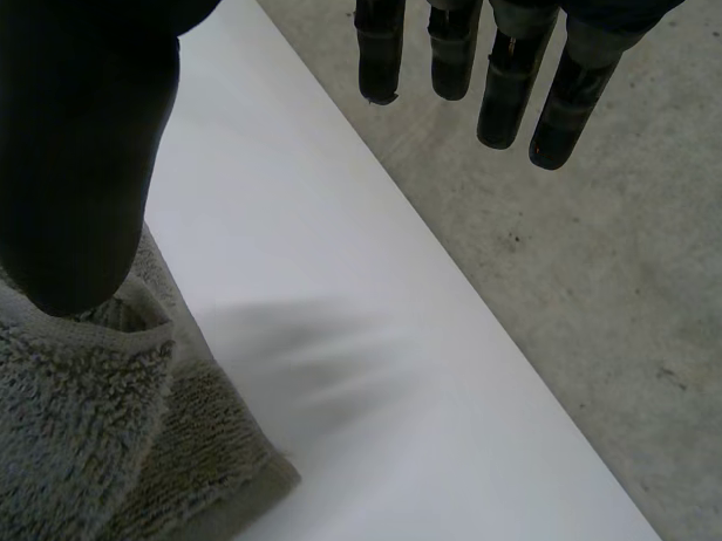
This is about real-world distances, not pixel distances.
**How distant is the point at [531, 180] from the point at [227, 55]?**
14.8 in

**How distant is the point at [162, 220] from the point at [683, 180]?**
18.6 in

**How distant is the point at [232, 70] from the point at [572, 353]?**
19.1 in

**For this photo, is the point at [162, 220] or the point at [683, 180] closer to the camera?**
the point at [162, 220]

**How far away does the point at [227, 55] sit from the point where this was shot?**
20.5 in

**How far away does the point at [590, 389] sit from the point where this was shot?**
19.7 in

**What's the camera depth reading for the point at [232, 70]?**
19.7 in

